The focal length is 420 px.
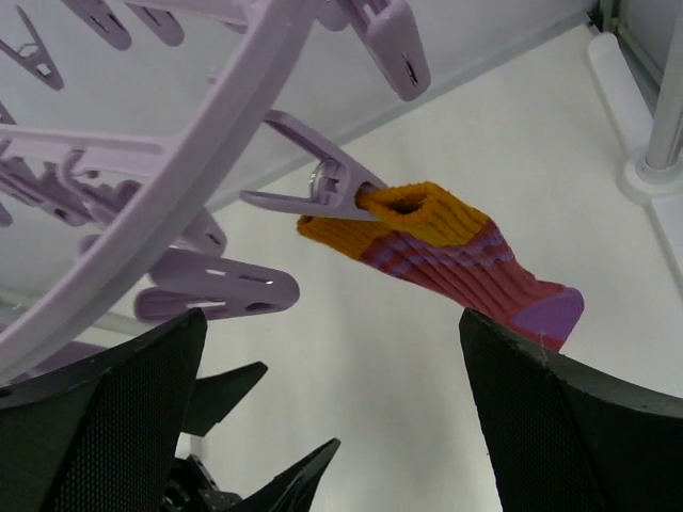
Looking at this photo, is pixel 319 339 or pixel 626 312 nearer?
pixel 626 312

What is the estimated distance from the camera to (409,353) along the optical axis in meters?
0.481

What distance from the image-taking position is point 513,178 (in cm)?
49.4

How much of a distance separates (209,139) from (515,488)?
0.388 feet

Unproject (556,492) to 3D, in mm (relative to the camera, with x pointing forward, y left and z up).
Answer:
(85, -44, -48)

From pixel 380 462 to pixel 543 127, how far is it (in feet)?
1.419

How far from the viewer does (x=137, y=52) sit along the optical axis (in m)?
0.490

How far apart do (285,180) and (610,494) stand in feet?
2.110

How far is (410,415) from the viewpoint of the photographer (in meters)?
0.457

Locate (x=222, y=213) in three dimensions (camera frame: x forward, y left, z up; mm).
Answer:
(718, 205, 79)

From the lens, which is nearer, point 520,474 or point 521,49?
point 520,474

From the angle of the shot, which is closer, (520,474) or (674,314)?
(520,474)

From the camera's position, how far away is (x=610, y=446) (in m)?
0.068

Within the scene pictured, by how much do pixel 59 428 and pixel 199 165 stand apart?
6.8cm

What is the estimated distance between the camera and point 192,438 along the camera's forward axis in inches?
22.43

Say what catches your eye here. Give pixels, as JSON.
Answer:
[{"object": "sock", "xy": [460, 256]}, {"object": "hanger", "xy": [213, 140]}]

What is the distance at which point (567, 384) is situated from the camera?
0.082 meters

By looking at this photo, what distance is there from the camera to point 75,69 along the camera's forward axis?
493 millimetres
